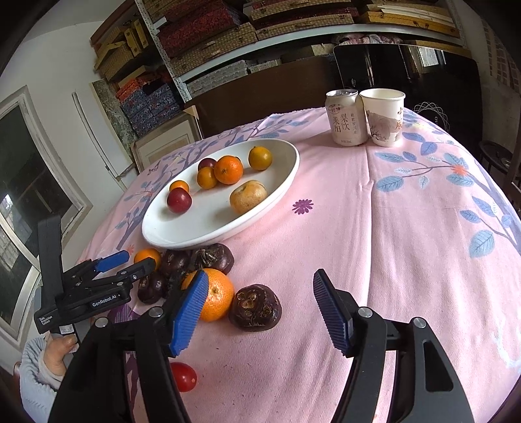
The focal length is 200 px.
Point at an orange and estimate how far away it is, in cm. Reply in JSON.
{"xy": [228, 169], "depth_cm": 28.3}
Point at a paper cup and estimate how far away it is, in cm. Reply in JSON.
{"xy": [382, 103], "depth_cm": 20.3}
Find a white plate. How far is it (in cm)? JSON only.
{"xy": [210, 221], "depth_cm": 26.0}
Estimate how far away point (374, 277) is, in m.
0.142
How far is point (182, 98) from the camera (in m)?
1.026
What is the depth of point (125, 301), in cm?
14.8
